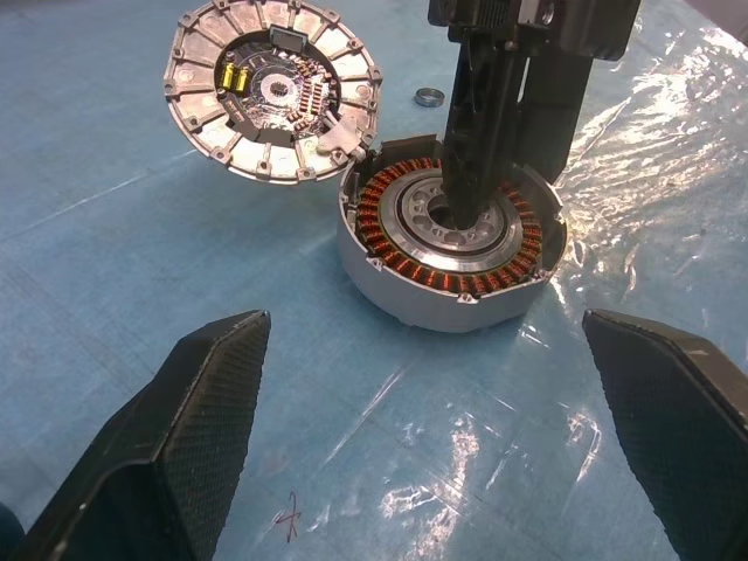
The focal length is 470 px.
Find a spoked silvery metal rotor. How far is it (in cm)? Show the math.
Position in the image: (271, 84)
Endpoints: (164, 78), (377, 101)
Size in the image = sqrt((377 - 164)^2 + (101 - 78)^2) = 214 px
Actual size ≈ 8.5 cm
Depth = focal length * actual size / size in the image = 470 * 8.5 / 214 = 18.7 cm
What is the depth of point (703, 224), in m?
0.242
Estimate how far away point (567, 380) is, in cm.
17.5
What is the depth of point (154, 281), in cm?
19.2
